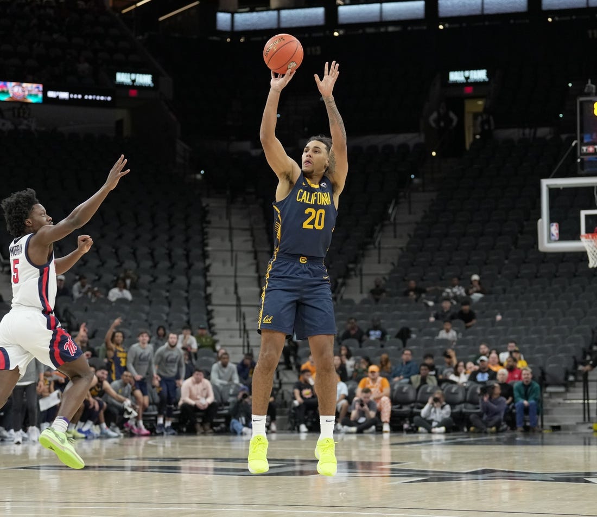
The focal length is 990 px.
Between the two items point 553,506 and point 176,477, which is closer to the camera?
point 553,506

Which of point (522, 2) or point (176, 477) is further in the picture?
point (522, 2)

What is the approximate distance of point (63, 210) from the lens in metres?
21.9

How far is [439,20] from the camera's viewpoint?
30906mm

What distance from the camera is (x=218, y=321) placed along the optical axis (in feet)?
74.4

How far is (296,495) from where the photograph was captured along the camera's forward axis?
686 cm

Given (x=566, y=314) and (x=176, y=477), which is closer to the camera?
(x=176, y=477)

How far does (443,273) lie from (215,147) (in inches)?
420

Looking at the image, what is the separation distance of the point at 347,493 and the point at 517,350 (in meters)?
10.9

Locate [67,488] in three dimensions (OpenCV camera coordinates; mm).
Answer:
(-1746, 1738, 7457)

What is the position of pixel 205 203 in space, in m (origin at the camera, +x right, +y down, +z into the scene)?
(-2.57, -1.53, 27.44)

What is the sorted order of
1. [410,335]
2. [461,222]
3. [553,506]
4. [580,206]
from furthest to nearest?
[461,222]
[410,335]
[580,206]
[553,506]

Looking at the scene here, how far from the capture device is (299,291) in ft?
22.5

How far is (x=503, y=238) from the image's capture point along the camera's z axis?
2261 cm

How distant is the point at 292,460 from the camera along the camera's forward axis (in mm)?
10109

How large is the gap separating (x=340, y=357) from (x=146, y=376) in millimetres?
3539

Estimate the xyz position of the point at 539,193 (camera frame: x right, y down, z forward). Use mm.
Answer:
(5769, -1564, 23641)

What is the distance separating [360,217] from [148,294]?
263 inches

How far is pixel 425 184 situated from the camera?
90.4 feet

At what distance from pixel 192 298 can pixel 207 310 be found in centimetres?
41

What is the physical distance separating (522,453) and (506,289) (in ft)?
33.2

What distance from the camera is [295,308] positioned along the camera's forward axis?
22.7 feet

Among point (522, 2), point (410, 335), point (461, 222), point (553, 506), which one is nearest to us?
point (553, 506)
